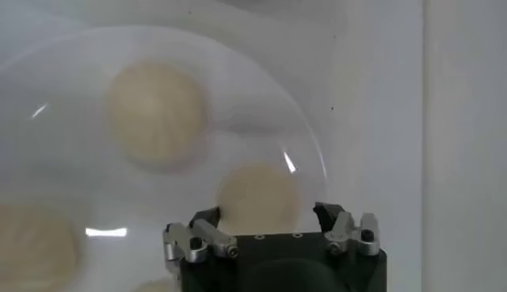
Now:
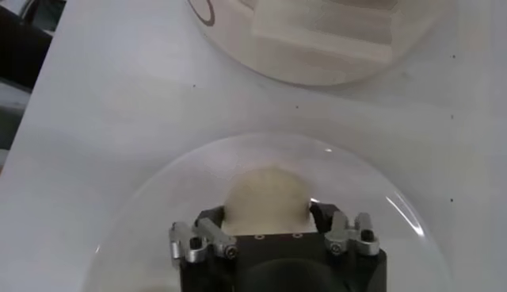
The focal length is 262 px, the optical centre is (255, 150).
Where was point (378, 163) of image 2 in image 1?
[274, 73]
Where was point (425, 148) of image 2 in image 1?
[315, 63]
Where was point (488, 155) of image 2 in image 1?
[364, 72]
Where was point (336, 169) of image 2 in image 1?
[232, 72]
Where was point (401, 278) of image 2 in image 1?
[292, 172]
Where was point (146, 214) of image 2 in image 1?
[4, 114]
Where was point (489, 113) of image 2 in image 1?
[366, 37]
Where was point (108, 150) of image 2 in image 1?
out of view
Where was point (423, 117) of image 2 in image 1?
[314, 35]
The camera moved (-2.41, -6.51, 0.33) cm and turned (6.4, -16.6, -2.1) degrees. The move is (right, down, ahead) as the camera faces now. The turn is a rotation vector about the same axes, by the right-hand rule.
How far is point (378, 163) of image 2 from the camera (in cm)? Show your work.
Match in image 1: (274, 73)
Lens distortion: small
Corrected for the turn = (274, 73) rotated by (-6.4, 16.6, 2.1) degrees = (355, 102)
Disparity in y = 102 - 163 = -61 px
Pixels from centre = 102 - 150 = -48 px
Depth = (focal length * move down - pixels from centre * move ahead) / disparity = (262 * (-6.51) - (-48) * 0.33) / (-61) = (-1705.62 - (-15.84)) / (-61) = -1689.78 / (-61) = 27.7 cm
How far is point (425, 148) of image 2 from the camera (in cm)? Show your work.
Match in image 1: (315, 63)
Lens distortion: small
Corrected for the turn = (315, 63) rotated by (-6.4, 16.6, 2.1) degrees = (403, 90)
Disparity in y = 90 - 148 = -58 px
Pixels from centre = 90 - 150 = -60 px
Depth = (focal length * move down - pixels from centre * move ahead) / disparity = (262 * (-6.51) - (-60) * 0.33) / (-58) = (-1705.62 - (-19.8)) / (-58) = -1685.82 / (-58) = 29.1 cm
